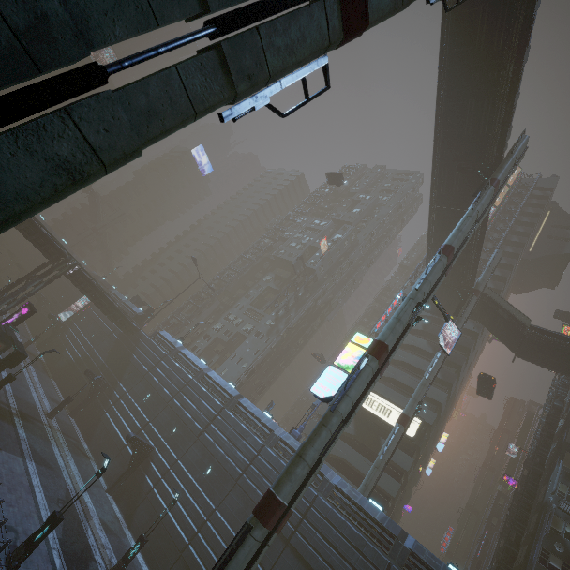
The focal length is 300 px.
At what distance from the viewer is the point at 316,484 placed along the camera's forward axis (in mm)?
24064

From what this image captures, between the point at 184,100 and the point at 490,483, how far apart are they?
266 ft

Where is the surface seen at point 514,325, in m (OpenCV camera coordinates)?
(25.81, 4.64, 34.19)

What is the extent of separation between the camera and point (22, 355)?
24969 millimetres

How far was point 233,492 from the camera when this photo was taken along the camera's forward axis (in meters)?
24.7

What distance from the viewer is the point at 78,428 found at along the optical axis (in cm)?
3318

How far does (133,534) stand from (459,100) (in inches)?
1787

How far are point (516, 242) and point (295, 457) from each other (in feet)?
184

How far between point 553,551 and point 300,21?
4031cm

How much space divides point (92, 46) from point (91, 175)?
157cm

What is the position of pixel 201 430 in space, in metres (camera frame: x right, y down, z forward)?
(-8.26, 14.34, 29.17)

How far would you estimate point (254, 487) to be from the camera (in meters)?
24.5

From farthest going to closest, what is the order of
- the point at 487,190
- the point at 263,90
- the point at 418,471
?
the point at 418,471, the point at 487,190, the point at 263,90

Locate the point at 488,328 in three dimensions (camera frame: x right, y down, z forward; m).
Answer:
(26.14, 5.64, 38.87)

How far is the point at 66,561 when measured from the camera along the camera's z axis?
16697 mm

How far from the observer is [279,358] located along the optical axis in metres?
57.3

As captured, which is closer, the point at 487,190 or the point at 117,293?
the point at 487,190

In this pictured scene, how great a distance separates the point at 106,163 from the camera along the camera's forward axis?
425 centimetres

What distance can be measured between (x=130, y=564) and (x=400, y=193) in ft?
263

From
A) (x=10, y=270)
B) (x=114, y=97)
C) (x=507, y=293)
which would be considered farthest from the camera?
(x=10, y=270)

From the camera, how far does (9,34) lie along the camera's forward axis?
10.6 feet

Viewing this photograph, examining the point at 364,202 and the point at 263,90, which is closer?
the point at 263,90

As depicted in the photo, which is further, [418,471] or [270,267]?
[270,267]
